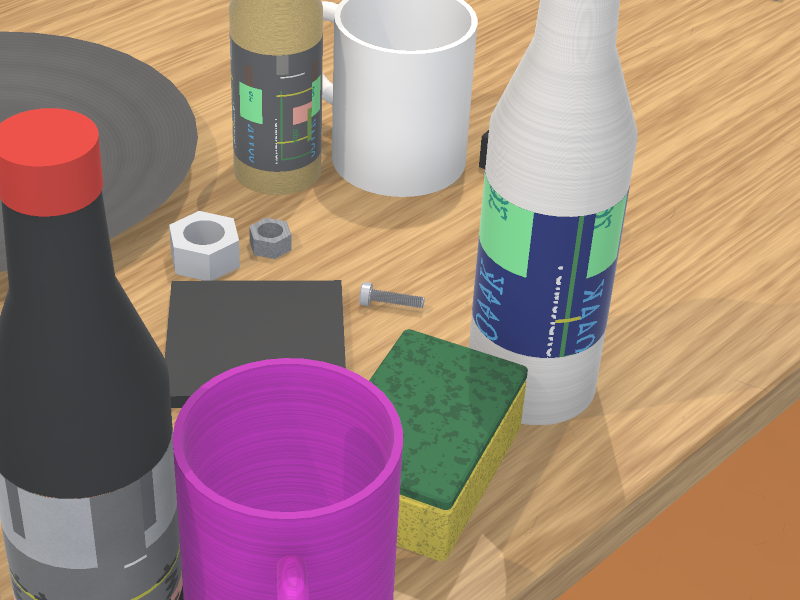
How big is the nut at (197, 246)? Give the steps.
Actual span ≈ 3.3 cm
Edge pixels: (171, 248), (238, 243)
Apparent span = √((238 − 171)² + (248 − 243)²) = 67 px
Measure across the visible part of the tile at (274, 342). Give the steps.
Actual span ≈ 8.2 cm
Edge pixels: (166, 344), (344, 342)
Apparent span = √((344 − 166)² + (344 − 342)²) = 178 px
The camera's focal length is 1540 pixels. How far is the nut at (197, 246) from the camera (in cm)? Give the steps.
Depth = focal length × actual span / apparent span = 1540 × 3.3 / 67 = 75.9 cm
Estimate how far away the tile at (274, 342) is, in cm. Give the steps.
Depth = focal length × actual span / apparent span = 1540 × 8.2 / 178 = 70.9 cm
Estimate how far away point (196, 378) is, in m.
0.691
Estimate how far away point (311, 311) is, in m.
0.731
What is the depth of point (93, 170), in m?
0.436
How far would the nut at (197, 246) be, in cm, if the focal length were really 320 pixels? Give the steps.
Depth = focal length × actual span / apparent span = 320 × 3.3 / 67 = 15.8 cm
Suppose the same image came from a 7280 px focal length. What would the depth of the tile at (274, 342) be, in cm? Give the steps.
Depth = focal length × actual span / apparent span = 7280 × 8.2 / 178 = 335.4 cm
